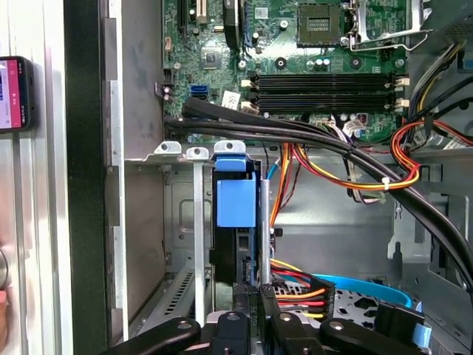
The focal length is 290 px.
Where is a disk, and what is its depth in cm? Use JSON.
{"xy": [236, 203], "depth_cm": 16.1}
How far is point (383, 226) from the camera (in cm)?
31.4
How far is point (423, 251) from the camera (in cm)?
25.5
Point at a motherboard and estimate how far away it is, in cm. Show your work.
Location: (325, 44)
Opposite edges: (164, 71), (406, 71)
Size in the image = 406 - 164 = 242 px
True size ≈ 24.3 cm
Depth = focal length · true size / size in the image = 290 · 24.3 / 242 = 29.1 cm
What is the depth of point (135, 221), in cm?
23.3
